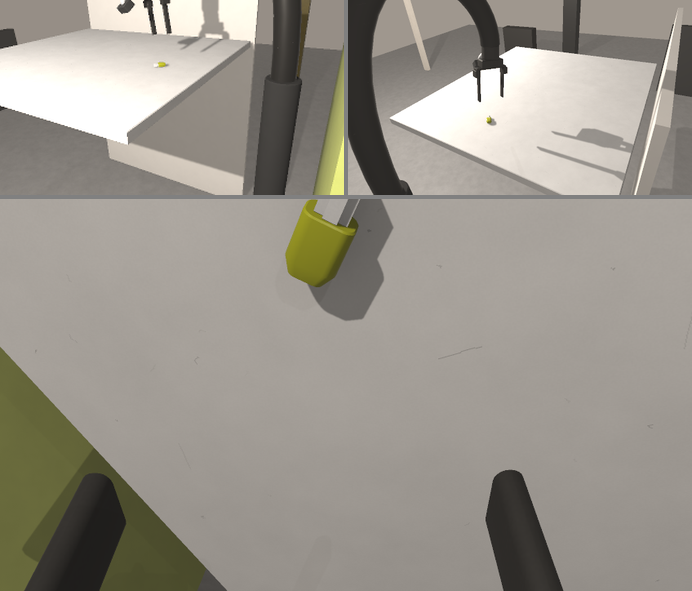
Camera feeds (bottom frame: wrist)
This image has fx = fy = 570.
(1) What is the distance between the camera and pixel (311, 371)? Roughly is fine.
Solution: Approx. 23 cm.
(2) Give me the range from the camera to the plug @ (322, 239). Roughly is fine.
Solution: Approx. 18 cm.
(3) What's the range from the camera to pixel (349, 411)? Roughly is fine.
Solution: Approx. 24 cm.
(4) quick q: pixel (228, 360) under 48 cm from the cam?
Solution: Yes.
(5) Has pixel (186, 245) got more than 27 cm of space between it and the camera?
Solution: No.
